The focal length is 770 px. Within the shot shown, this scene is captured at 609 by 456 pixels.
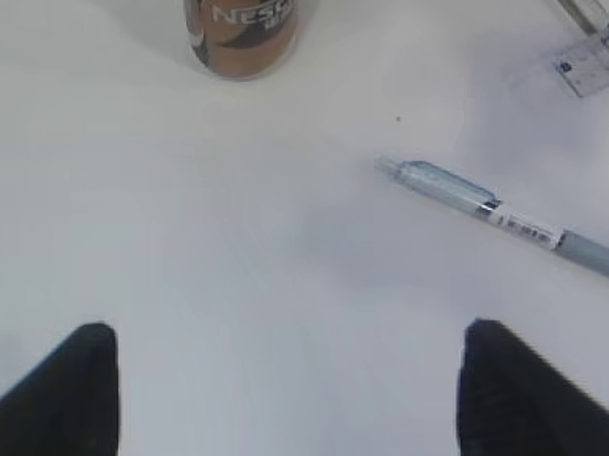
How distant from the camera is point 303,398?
0.356 metres

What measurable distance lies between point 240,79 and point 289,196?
71 mm

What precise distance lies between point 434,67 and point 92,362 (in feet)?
1.125

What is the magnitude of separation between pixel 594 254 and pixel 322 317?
132mm

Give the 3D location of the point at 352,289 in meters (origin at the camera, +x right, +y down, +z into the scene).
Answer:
(0.023, 0.029, 0.373)

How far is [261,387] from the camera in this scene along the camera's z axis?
0.356 m

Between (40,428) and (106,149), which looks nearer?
(40,428)

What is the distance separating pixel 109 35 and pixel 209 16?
8.7 cm

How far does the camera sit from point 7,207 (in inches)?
14.93

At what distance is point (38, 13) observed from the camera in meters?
0.417

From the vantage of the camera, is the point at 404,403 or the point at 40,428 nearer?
the point at 40,428

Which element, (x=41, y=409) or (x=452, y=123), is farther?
(x=452, y=123)

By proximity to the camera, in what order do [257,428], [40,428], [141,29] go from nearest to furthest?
1. [40,428]
2. [257,428]
3. [141,29]

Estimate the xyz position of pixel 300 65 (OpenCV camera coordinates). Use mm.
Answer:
(-2, -88, 413)

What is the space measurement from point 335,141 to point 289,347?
109 millimetres

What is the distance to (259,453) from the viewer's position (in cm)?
34.7

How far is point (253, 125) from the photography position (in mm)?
400

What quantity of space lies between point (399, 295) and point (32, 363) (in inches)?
6.80

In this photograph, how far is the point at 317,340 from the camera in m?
0.364

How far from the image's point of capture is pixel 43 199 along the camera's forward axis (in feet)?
1.251

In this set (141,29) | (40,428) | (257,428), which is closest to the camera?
(40,428)

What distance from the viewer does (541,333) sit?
0.370 meters

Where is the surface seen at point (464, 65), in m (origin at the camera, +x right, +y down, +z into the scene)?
(0.086, -0.088, 0.417)
